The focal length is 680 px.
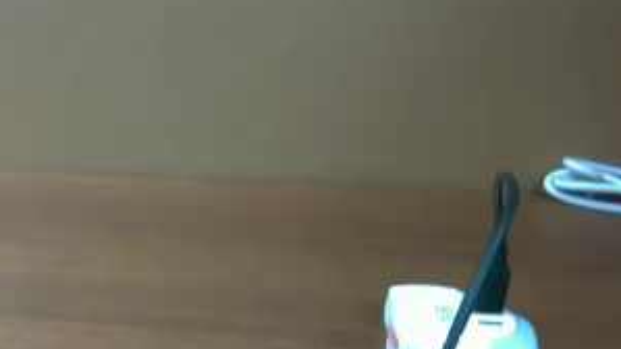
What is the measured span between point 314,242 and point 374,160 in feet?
0.475

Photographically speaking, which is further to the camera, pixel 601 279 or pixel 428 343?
pixel 601 279

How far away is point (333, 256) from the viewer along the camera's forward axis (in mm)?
527

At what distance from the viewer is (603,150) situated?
0.687m

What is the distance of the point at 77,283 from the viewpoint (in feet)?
1.476

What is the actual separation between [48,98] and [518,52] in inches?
16.55

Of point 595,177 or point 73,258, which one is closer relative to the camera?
point 73,258

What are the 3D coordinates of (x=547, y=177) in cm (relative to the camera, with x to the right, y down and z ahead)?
(21.4, 0.4, 68.2)

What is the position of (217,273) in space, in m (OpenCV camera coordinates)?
(-0.068, 0.072, 0.484)

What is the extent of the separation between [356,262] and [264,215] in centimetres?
9.6

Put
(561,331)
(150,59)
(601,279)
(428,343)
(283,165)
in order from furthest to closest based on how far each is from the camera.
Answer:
(283,165) > (150,59) > (601,279) > (561,331) > (428,343)

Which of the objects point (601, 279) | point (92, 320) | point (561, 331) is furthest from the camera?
point (601, 279)

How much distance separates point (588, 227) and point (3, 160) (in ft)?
1.734

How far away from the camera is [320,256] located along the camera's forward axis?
52.5 centimetres

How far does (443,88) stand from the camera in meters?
0.641

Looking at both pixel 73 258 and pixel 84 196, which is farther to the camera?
pixel 84 196

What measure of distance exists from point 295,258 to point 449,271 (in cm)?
11.3

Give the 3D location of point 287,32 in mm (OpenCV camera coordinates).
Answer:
(-22, -124, 601)

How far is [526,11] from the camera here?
2.046ft

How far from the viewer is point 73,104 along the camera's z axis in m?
0.599

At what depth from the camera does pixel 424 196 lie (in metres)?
0.649

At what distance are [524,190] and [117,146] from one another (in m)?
0.388

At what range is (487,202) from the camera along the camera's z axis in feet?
2.145
